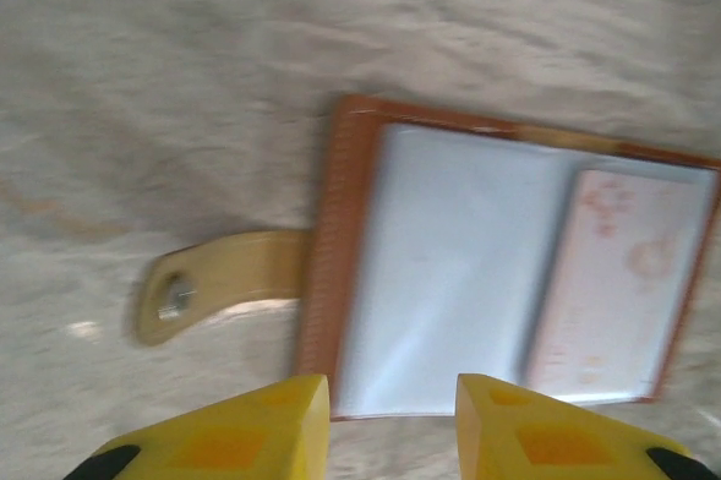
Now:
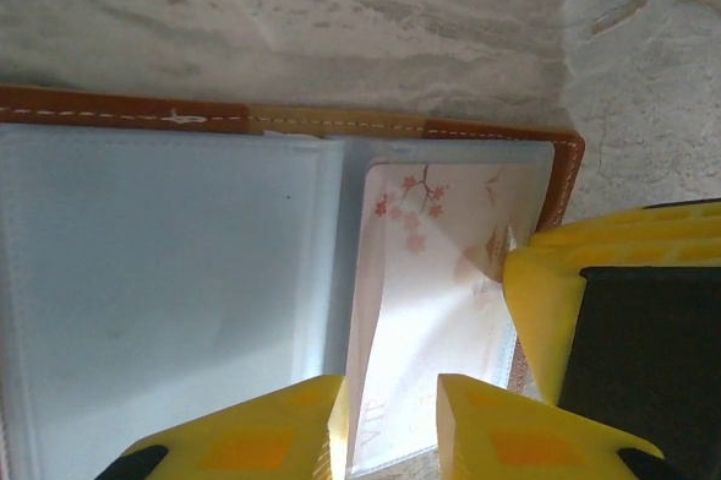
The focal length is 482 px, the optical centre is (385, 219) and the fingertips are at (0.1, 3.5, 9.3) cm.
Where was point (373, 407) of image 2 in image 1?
[556, 352]
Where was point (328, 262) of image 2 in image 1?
[545, 232]
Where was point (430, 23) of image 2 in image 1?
[616, 69]
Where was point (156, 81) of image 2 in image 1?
[454, 92]
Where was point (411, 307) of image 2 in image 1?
[594, 278]
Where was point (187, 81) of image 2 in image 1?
[471, 93]
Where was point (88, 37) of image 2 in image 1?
[427, 62]
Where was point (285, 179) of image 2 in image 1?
[529, 172]
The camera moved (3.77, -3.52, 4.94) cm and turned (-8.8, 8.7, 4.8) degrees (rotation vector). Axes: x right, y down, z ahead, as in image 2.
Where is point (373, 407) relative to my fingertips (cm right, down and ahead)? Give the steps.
In image 1: (556, 352)
Lens distortion: small
Corrected for the turn = (556, 352) rotated by (8.8, -8.7, -4.8) degrees = (480, 260)
Disparity in y = 260 - 407 = -147 px
Pixels from centre = 260 - 219 = 41 px
Depth = (focal length * move down - pixels from centre * move ahead) / disparity = (482 * (-3.52) - 41 * 4.94) / (-147) = (-1696.64 - 202.54) / (-147) = -1899.18 / (-147) = 12.9 cm
Right of the camera = (x - centre x) * depth / focal length = (373 - 385) * 12.9 / 482 = -0.3 cm
Down from the camera = (y - centre y) * depth / focal length = (407 - 219) * 12.9 / 482 = 5.0 cm
Offset = (right, down, depth) - fingertips = (-0.3, 5.0, 12.9) - (0.1, 3.5, 9.3) = (-0.4, 1.5, 3.6) cm
Between the fingers? no
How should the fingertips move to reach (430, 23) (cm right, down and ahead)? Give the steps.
In image 1: (616, 69)
Lens distortion: small
Corrected for the turn = (616, 69) rotated by (8.8, -8.7, -4.8) degrees = (527, -22)
Disparity in x = 527 - 430 = 97 px
Pixels from centre = 527 - 385 = 142 px
Depth = (focal length * move right - pixels from centre * move ahead) / disparity = (482 * 3.77 - 142 * 4.94) / 97 = (1817.14 - 701.48) / 97 = 1115.66 / 97 = 11.5 cm
Right of the camera = (x - centre x) * depth / focal length = (430 - 385) * 11.5 / 482 = 1.1 cm
Down from the camera = (y - centre y) * depth / focal length = (23 - 219) * 11.5 / 482 = -4.7 cm
Offset = (right, down, depth) - fingertips = (1.1, -4.7, 11.5) - (0.1, 3.5, 9.3) = (1.0, -8.2, 2.2) cm
Between the fingers? no
